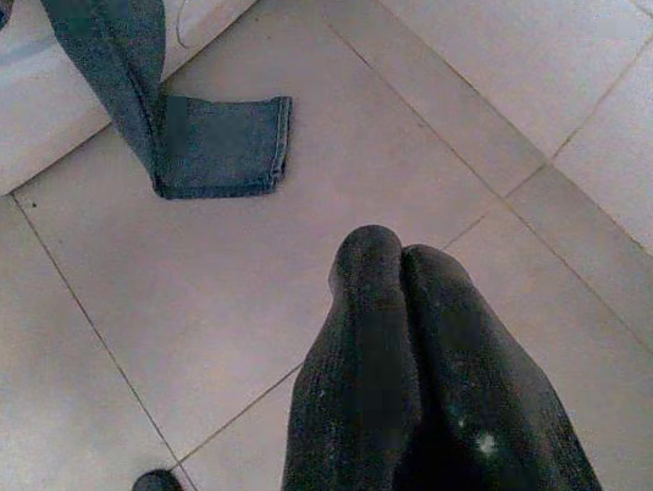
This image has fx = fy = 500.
What depth does the camera see the spot at (x=258, y=225) at? Reply in plain English. -> It's roughly 74.8 centimeters from the lens.
Is the distance from the camera to the spot at (x=37, y=309) greater than the distance to the spot at (x=630, y=70)? -> Yes
Find the distance between the spot at (x=178, y=291) and the camera. Reply in plain English. -> Approximately 72.0 centimeters.
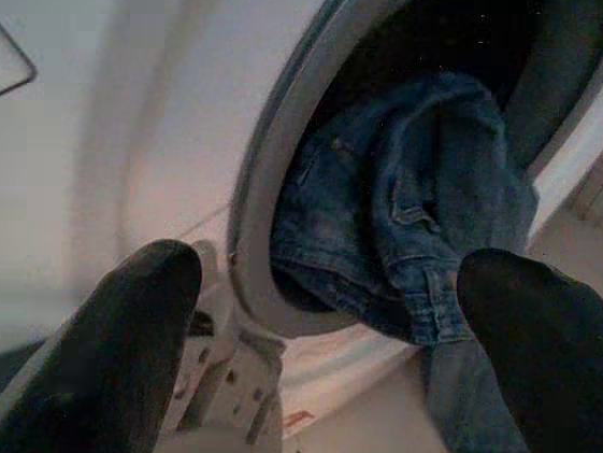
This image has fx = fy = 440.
What depth does the camera see the spot at (x=238, y=26) at? Reply in plain English. -> It's roughly 13.8 centimeters from the lens.
Is the distance from the camera to the spot at (x=405, y=426) greater than the distance to the spot at (x=143, y=156)? -> Yes
Find the distance between the spot at (x=543, y=424) and the camera. Reply in plain English. -> Approximately 7.2 centimeters.
